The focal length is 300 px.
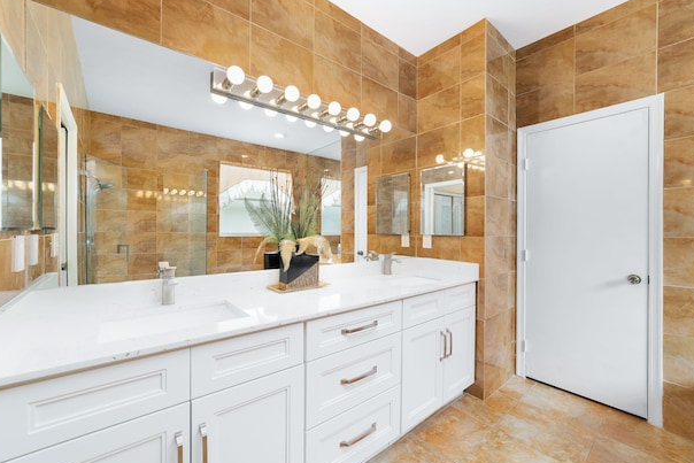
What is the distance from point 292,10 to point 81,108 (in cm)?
120

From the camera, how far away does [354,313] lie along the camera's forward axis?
1.35 meters

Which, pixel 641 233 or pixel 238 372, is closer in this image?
pixel 238 372

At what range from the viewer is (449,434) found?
69.2 inches

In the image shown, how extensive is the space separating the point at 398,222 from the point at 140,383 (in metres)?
1.93

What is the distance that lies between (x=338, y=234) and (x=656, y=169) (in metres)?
1.95

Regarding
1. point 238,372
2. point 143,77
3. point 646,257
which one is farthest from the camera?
point 646,257

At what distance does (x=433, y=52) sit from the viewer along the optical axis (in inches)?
93.7

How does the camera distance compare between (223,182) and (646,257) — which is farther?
(646,257)

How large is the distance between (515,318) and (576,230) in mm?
803

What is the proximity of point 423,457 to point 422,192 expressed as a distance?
67.2 inches

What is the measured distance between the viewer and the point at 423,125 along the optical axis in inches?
95.7

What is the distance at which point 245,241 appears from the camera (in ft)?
5.31

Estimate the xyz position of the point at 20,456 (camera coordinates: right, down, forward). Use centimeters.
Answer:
(-75, 51, 71)

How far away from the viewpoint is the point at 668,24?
1739mm

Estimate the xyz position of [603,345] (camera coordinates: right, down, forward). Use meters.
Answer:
(1.70, 0.75, 2.00)

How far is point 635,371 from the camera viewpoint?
6.14 feet

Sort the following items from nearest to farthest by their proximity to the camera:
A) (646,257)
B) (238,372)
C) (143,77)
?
(238,372) → (143,77) → (646,257)

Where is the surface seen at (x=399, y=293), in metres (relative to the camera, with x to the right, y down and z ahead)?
(0.27, 0.32, 1.56)

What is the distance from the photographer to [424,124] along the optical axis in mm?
2424

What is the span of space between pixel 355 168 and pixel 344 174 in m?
0.13

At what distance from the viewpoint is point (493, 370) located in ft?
7.11

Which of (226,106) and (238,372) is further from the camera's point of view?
(226,106)
